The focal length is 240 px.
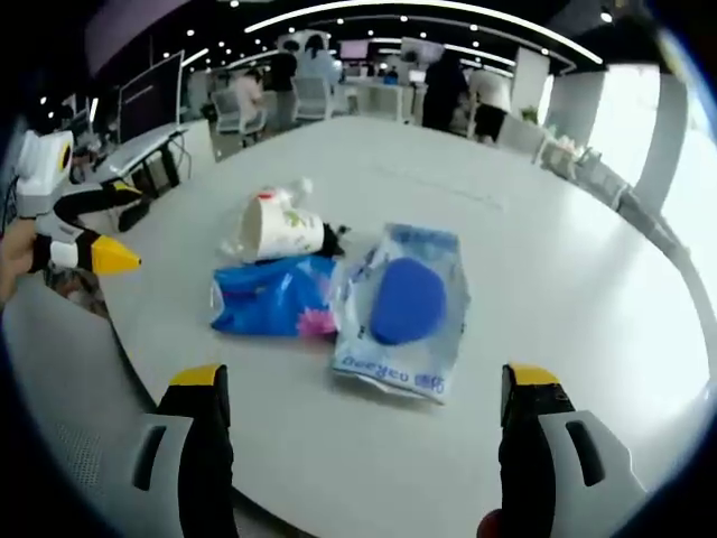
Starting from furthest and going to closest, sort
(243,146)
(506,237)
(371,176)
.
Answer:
(243,146) → (371,176) → (506,237)

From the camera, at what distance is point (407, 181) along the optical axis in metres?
0.465

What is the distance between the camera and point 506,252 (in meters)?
0.321

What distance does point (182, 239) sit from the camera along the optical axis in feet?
1.012

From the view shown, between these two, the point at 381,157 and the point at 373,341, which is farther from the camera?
the point at 381,157

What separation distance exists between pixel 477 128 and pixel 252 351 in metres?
2.635

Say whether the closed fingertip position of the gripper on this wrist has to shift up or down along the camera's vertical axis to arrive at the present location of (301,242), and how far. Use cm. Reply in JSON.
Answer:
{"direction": "up", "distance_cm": 7.9}

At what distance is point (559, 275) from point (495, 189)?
0.904ft

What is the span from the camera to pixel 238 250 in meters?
0.294

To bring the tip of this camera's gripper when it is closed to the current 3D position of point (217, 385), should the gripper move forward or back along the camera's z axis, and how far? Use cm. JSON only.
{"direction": "back", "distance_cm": 5.2}

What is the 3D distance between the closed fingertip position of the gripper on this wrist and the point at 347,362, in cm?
6.6

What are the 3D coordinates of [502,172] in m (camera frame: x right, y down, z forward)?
(0.426, -0.284, 0.598)

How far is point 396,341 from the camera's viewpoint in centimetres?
20.9

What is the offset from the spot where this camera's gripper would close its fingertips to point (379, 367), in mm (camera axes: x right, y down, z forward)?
(2, 28, 54)

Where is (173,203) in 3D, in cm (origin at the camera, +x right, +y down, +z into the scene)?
(-42.4, -13.7, 39.2)

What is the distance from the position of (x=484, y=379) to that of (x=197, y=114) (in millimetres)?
5378

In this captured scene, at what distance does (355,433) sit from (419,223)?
29.7cm

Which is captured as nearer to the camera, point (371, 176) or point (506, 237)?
point (506, 237)

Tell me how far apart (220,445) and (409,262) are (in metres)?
0.255

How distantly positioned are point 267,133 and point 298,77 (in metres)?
0.914

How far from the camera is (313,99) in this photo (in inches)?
76.84

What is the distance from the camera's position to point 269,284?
21.5 centimetres

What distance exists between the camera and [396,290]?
0.247 meters

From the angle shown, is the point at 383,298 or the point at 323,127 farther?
the point at 323,127

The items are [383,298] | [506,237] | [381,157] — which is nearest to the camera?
[383,298]

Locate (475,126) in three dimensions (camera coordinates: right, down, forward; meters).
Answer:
(1.163, -1.436, 1.958)

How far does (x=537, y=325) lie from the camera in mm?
228
